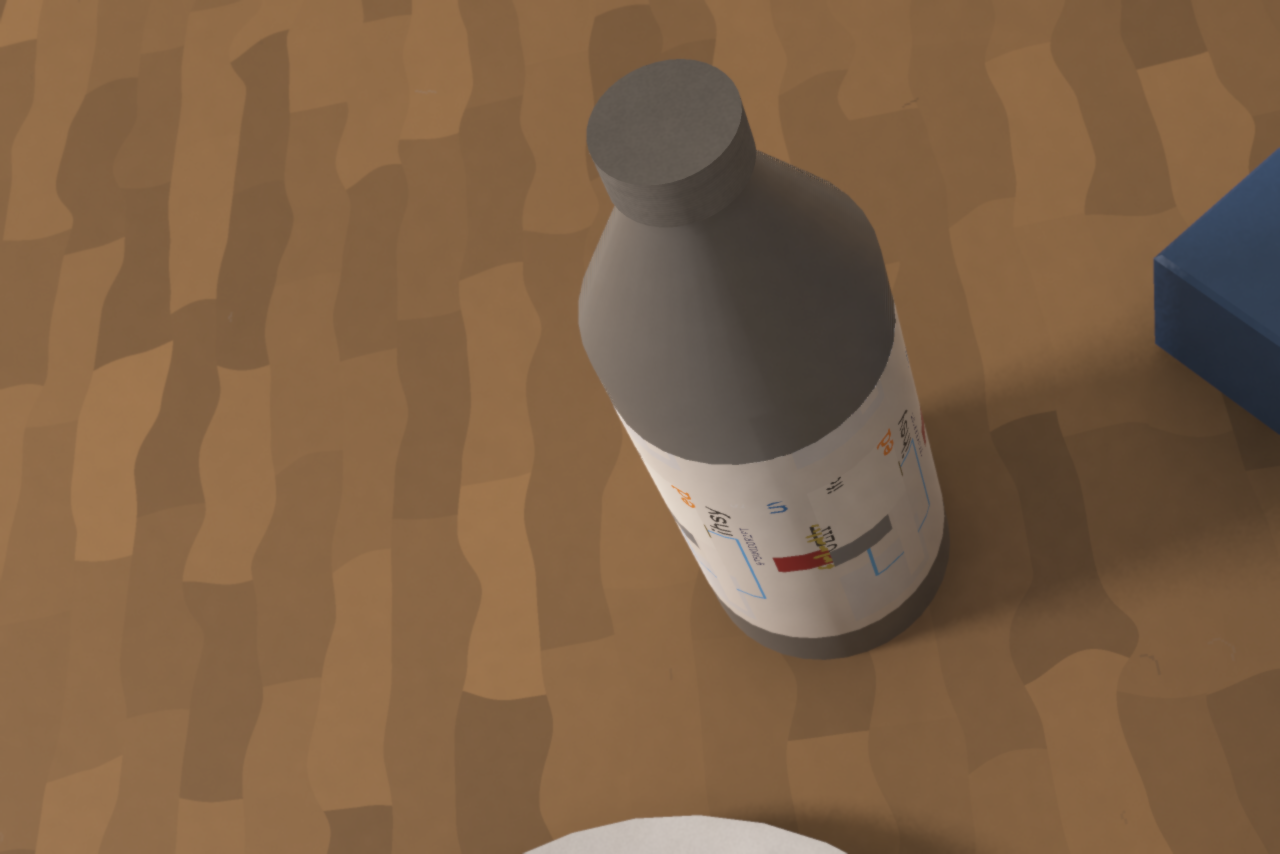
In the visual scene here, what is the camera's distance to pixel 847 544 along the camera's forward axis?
402mm

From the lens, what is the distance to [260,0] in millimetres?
647

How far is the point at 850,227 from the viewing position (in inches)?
13.95

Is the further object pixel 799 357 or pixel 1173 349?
pixel 1173 349

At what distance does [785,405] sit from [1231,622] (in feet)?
0.508

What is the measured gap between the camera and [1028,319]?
19.30 inches

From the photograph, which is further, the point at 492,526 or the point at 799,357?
the point at 492,526

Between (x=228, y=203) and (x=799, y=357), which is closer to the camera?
(x=799, y=357)

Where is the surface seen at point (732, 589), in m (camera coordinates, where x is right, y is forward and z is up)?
(0.023, 0.432, -0.041)

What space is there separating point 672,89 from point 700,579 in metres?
0.186

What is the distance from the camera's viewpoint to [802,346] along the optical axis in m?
0.343

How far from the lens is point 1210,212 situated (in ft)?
1.446

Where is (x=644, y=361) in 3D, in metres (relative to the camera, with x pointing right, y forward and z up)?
(0.001, 0.349, 0.013)

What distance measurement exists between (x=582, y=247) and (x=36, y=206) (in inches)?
8.50

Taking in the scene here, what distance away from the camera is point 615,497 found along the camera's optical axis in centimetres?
49.7

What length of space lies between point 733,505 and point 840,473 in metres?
0.025

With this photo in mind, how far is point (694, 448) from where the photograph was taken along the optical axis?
1.188ft

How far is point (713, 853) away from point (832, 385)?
13.5 centimetres

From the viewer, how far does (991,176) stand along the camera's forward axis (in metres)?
0.518

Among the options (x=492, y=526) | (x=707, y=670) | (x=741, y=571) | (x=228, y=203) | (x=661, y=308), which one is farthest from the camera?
(x=228, y=203)

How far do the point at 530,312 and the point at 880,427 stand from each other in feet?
0.615

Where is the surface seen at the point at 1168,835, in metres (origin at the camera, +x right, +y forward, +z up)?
(0.126, 0.409, -0.097)

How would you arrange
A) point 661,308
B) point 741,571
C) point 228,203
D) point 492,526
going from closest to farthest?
point 661,308 < point 741,571 < point 492,526 < point 228,203
